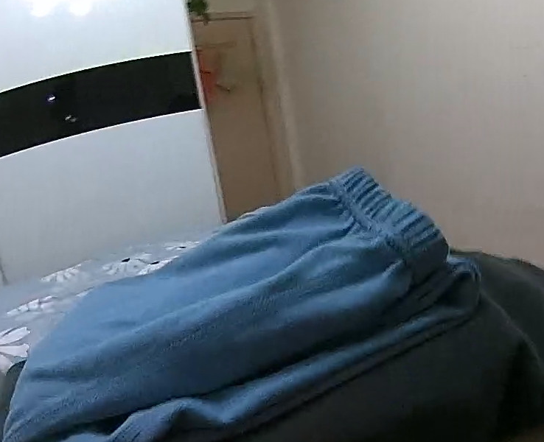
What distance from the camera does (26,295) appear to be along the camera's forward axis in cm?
114.1

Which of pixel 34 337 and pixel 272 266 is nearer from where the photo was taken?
pixel 272 266

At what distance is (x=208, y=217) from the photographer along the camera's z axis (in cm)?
207.0

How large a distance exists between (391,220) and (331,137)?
2.949 m

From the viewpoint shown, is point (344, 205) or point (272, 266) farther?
point (344, 205)

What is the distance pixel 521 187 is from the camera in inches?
69.45

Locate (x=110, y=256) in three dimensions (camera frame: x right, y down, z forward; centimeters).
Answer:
(-53.7, 10.3, 145.4)

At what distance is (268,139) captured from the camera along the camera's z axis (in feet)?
12.177

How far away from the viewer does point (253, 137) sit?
3.663m

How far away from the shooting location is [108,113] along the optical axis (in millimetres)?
1851

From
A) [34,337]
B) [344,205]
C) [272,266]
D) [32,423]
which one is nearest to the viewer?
[32,423]

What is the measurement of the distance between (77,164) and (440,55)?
1.726m

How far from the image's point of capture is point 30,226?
1731mm

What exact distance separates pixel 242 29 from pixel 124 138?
205.8 centimetres

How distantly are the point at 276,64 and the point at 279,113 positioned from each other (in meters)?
0.403

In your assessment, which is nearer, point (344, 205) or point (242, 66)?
point (344, 205)

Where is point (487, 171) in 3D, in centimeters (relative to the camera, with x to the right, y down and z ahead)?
(97.9, -27.6, 193.0)

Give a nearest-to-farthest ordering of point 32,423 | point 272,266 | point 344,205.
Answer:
point 32,423 → point 272,266 → point 344,205

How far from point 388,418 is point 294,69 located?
11.008 ft

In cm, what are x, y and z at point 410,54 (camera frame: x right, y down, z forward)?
(70.6, -90.7, 220.3)

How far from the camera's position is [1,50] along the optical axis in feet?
5.299

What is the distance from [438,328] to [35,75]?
1982 mm

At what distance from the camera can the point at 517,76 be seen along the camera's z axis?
5.387ft
